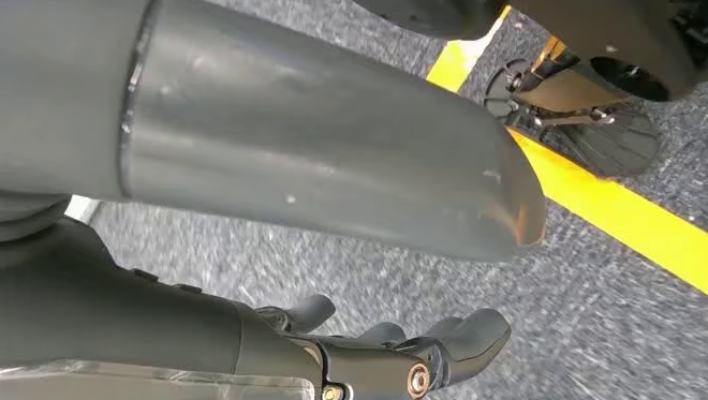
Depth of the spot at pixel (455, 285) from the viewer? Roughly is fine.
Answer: approx. 0.74 meters
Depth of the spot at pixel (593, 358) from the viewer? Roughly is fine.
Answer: approx. 0.62 meters
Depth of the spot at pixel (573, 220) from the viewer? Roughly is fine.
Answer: approx. 0.67 meters
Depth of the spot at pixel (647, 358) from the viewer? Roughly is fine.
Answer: approx. 0.59 meters
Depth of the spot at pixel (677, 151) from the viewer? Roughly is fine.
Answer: approx. 0.61 meters
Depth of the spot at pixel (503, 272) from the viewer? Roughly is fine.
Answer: approx. 0.71 meters
